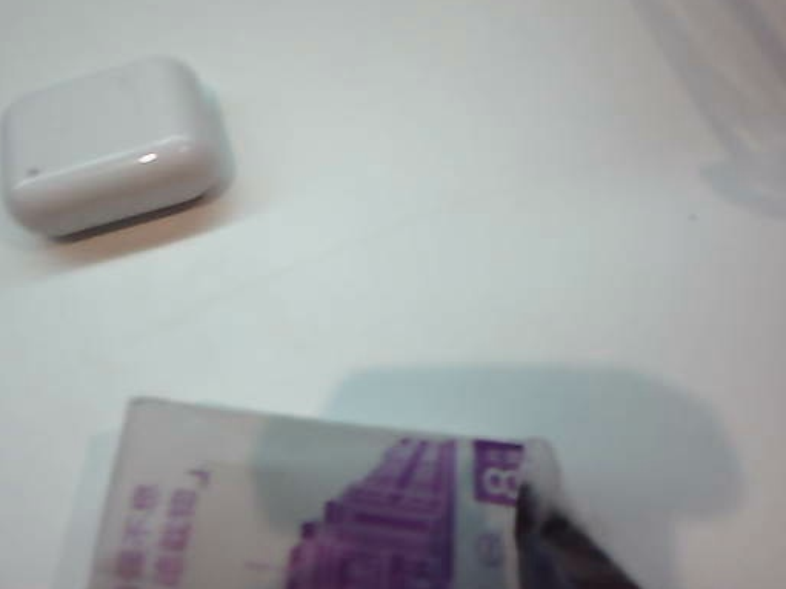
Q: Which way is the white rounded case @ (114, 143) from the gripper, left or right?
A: Left.
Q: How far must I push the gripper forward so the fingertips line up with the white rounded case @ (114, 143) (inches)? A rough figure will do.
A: 4 in.
